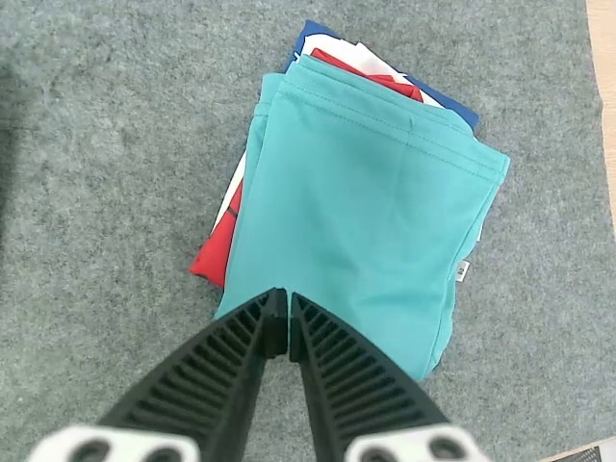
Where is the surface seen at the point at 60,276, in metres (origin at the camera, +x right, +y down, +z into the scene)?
(-0.159, 0.028, 0.270)

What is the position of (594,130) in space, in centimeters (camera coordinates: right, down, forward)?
(24.6, -9.0, 38.7)

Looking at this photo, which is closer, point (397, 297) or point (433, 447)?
point (433, 447)

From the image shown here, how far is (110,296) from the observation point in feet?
0.908

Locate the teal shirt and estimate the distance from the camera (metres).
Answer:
(370,212), 0.261 metres

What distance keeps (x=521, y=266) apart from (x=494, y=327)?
57 millimetres

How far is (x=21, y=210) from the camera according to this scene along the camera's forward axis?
0.265 m

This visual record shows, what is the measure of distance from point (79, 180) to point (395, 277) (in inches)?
8.11

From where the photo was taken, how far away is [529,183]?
1.209 feet

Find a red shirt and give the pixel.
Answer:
(211, 261)

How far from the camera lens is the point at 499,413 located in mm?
355

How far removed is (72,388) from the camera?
26.6 cm

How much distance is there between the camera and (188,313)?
0.947ft

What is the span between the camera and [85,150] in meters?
0.275

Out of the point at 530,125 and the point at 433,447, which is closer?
the point at 433,447

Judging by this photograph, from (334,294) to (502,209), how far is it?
18.0 cm

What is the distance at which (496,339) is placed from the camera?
1.169 feet

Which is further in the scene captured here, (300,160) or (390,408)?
(300,160)

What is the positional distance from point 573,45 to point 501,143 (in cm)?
11.9
